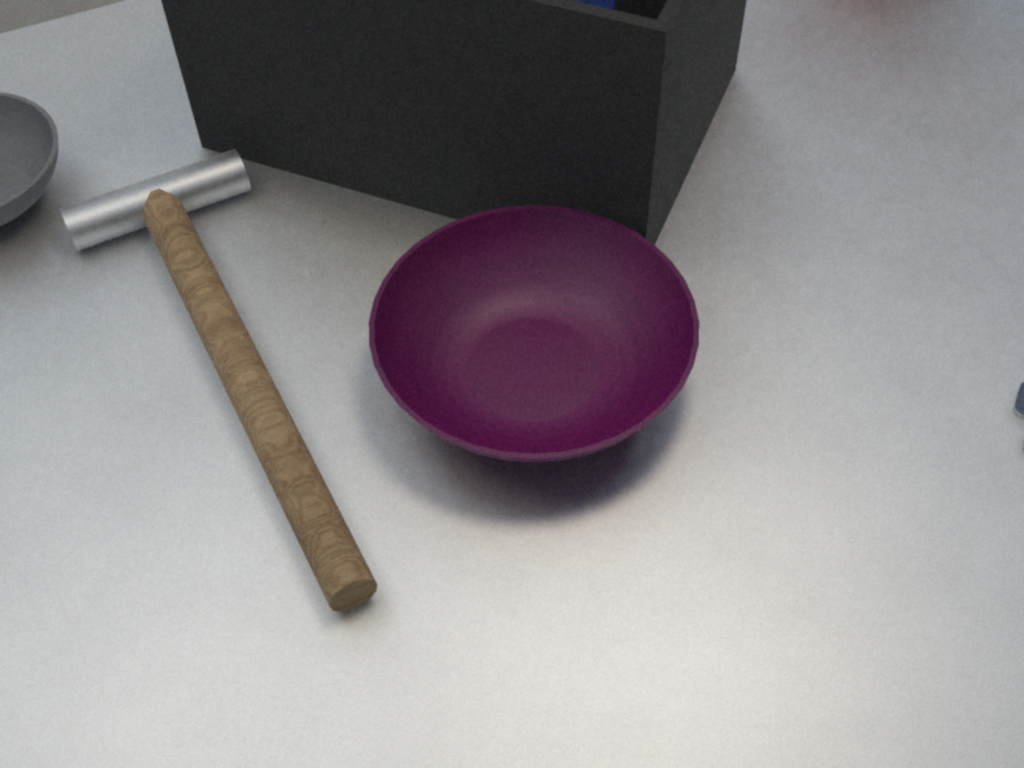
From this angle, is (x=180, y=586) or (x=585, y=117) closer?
(x=180, y=586)

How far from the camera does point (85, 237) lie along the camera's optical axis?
73.7cm

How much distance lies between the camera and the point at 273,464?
627mm

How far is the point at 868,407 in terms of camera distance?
2.206 feet

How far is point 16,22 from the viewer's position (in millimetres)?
1193

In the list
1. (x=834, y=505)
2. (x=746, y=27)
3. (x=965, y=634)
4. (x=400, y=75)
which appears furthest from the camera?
(x=746, y=27)

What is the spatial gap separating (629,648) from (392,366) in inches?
7.52

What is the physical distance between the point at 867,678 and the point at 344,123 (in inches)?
16.70

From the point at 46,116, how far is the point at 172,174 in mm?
94

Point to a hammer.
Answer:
(233, 355)

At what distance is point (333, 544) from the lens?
0.596 m

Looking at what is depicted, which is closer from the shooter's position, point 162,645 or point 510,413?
point 162,645

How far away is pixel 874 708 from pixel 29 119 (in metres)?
0.607

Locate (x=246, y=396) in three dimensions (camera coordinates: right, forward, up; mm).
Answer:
(-139, 652, -7)

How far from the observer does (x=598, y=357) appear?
69.1 cm

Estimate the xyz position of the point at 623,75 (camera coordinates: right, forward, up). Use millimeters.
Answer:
(56, 630, 156)

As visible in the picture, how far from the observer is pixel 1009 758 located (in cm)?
55.4

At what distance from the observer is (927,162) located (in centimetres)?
78.9
